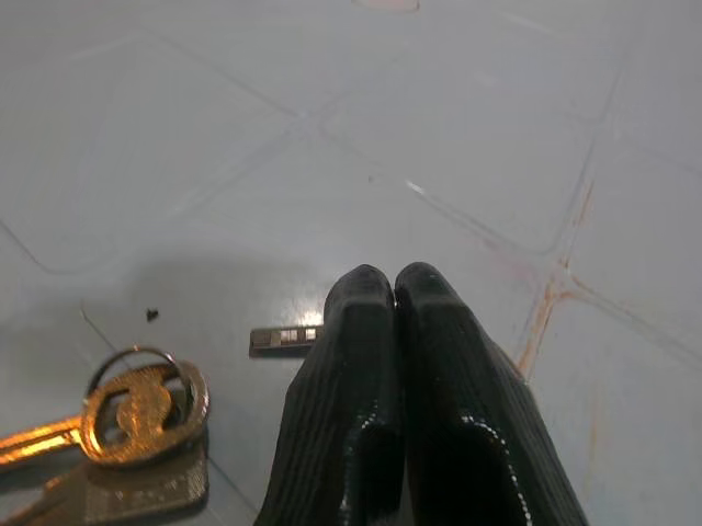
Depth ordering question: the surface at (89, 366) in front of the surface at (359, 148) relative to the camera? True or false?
True.
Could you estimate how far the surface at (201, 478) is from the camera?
3.4 in.
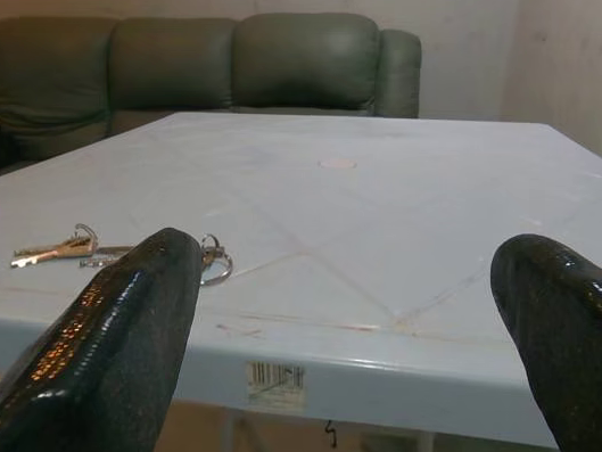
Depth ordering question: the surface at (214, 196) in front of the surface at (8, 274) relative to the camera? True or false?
False.
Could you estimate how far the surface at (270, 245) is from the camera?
14.6 in.
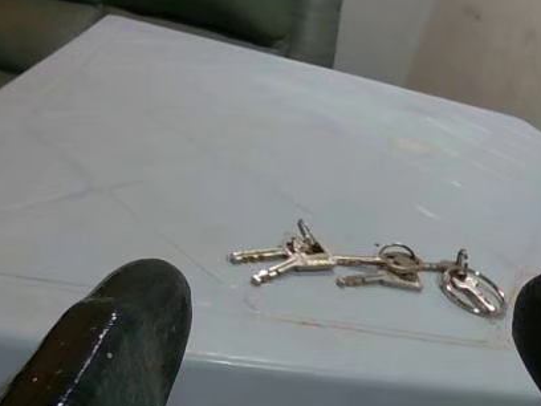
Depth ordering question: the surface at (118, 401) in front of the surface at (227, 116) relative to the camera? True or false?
True.
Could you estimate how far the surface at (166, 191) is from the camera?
13.4 in.
